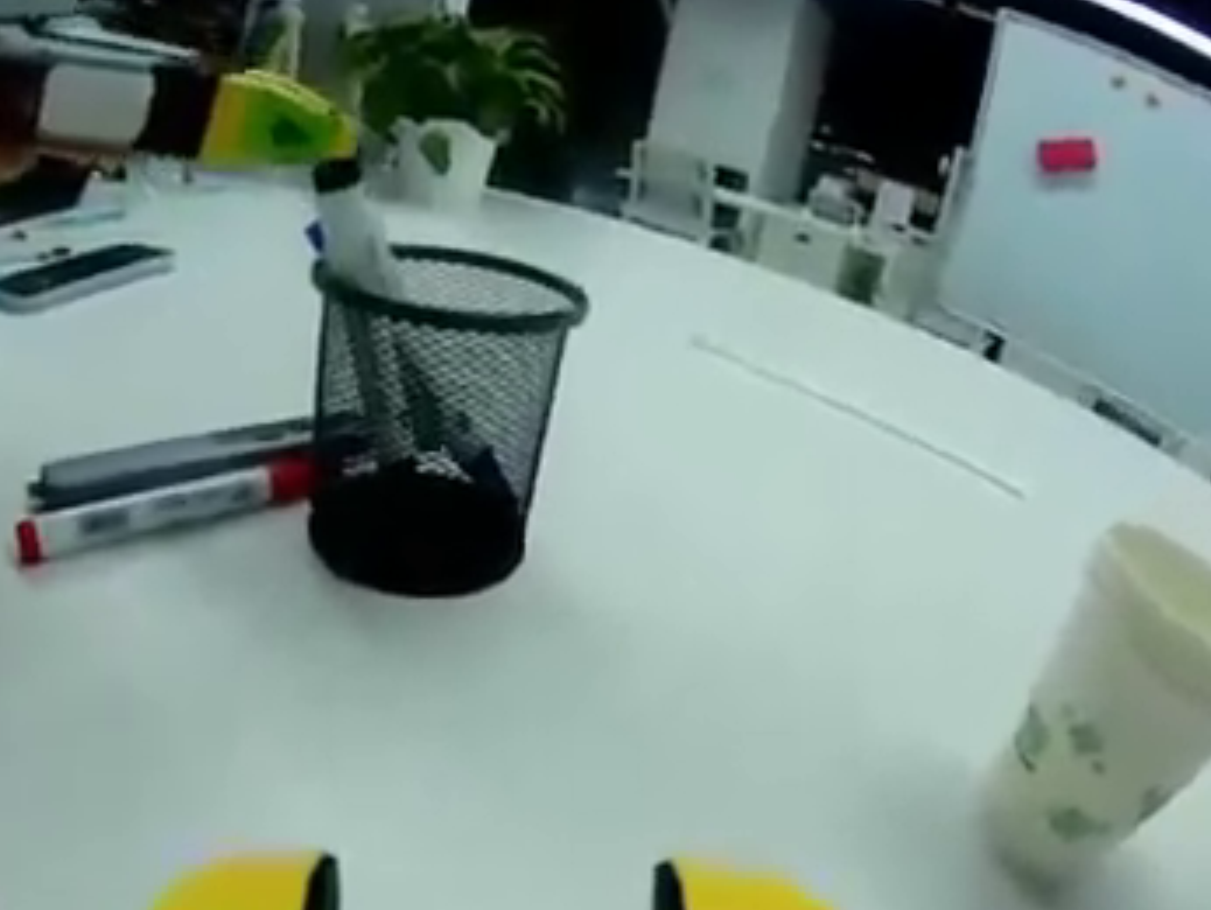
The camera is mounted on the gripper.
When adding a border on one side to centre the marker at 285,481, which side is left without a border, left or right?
Right.
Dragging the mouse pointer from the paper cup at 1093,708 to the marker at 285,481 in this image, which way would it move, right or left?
Left.
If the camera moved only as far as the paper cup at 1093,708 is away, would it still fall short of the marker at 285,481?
Yes.
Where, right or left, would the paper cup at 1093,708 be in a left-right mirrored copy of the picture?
Left.
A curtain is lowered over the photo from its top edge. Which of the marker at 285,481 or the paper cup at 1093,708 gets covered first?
The marker.
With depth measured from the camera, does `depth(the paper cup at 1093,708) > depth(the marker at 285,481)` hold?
No.
